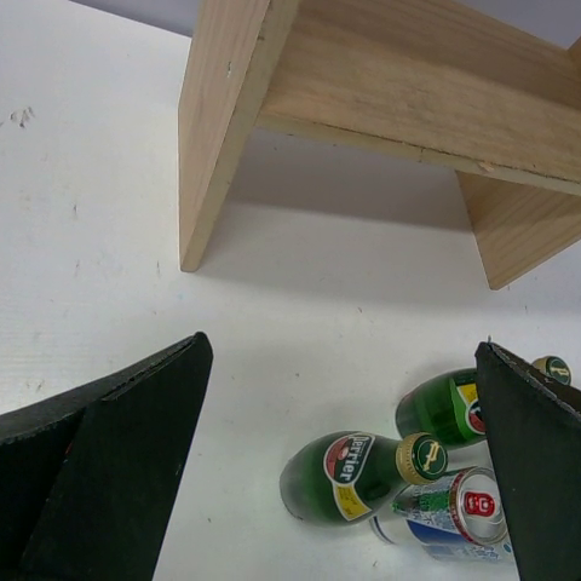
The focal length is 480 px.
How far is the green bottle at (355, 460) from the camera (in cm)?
32.0
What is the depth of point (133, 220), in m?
0.437
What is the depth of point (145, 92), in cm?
49.8
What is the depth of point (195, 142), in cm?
38.4
